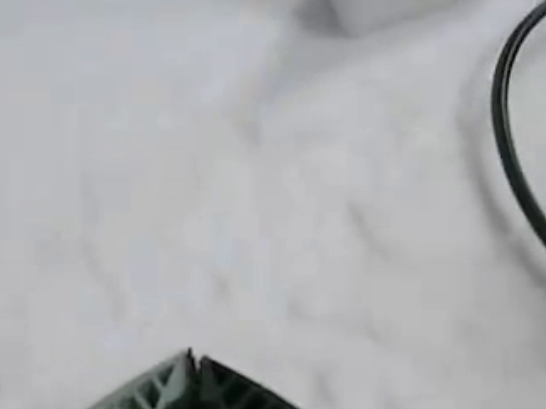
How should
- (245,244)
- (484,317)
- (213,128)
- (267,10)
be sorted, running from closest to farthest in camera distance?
(484,317)
(245,244)
(213,128)
(267,10)

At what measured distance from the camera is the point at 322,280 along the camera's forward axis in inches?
7.35

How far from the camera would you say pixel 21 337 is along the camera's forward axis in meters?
0.19

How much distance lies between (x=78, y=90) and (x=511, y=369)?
0.487 feet

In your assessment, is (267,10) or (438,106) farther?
(267,10)

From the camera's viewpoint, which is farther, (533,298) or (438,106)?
(438,106)

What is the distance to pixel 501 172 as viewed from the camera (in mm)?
194

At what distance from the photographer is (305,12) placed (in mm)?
235

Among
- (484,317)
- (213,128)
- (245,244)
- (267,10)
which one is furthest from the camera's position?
(267,10)

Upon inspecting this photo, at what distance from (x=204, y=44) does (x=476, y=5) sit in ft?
0.26

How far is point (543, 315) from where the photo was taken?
173mm

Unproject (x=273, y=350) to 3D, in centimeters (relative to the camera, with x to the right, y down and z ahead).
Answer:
(0.0, 3.5, 17.9)

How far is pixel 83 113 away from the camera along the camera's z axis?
0.751ft

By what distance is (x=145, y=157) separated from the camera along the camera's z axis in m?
0.22

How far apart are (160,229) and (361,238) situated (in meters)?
0.05

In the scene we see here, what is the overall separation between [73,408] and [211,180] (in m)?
0.07

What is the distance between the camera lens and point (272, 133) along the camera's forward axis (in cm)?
21.3

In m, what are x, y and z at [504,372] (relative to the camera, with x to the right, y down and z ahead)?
(0.051, 0.037, 0.168)

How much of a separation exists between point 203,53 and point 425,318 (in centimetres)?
10.8

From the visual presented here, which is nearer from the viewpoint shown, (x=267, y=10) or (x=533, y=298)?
(x=533, y=298)

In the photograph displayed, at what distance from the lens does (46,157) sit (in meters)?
0.22

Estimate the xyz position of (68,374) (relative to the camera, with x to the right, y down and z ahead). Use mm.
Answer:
(-51, 42, 185)
